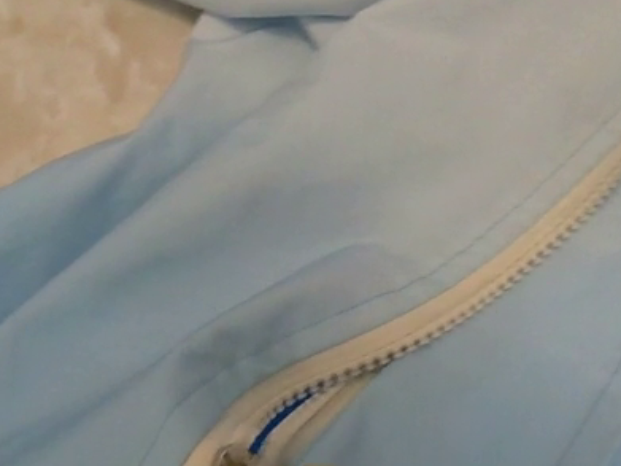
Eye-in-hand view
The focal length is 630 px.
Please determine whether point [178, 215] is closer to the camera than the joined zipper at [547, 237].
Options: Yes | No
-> No
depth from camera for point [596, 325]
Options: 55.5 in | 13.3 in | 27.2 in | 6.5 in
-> 6.5 in
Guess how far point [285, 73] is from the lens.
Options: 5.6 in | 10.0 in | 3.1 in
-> 10.0 in
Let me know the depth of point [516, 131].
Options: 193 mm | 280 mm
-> 193 mm
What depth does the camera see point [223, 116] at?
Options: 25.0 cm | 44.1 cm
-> 25.0 cm
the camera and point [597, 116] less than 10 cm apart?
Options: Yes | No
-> No
